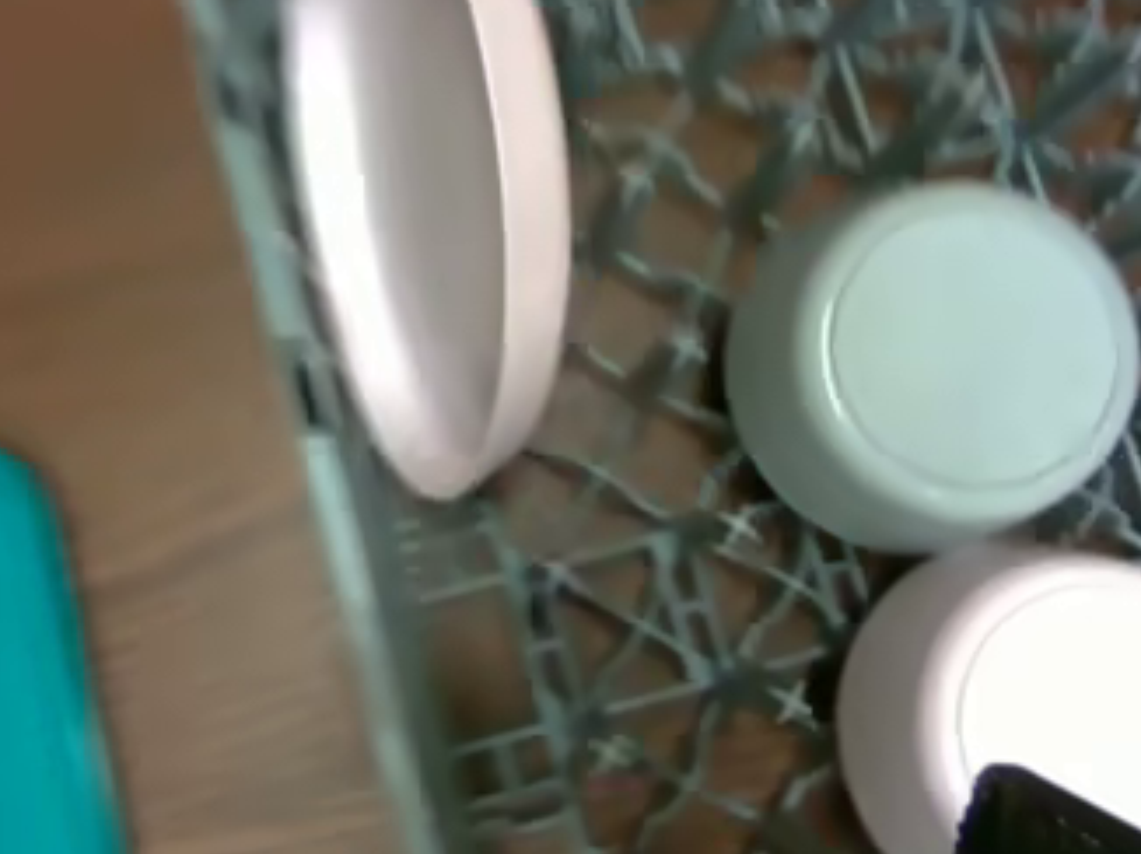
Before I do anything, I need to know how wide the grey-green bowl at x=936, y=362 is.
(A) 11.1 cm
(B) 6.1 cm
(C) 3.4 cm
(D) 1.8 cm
A
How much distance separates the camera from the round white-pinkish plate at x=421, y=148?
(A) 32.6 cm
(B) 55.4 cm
A
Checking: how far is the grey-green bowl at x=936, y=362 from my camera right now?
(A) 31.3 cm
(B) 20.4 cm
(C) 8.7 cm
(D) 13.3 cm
A
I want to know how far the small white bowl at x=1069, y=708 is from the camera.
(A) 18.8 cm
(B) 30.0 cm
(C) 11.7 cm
B
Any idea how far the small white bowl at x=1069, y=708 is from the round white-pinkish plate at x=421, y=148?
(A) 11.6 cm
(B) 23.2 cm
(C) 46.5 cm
B
